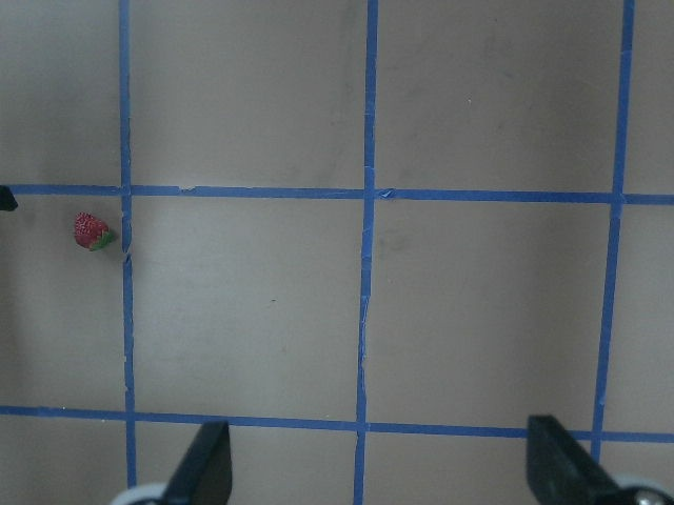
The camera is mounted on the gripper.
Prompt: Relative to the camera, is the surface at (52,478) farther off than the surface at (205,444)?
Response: yes

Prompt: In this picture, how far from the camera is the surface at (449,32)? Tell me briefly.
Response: It's about 46.1 centimetres away.

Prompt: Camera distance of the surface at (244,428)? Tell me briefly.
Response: That's 51.2 centimetres.

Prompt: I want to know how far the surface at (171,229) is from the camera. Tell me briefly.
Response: Looks like 49.5 centimetres.

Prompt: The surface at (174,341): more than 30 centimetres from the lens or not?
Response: yes

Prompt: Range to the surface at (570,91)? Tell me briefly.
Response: Roughly 46.0 centimetres from the viewpoint.

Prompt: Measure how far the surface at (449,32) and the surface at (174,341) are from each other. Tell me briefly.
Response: Close to 41.0 centimetres.

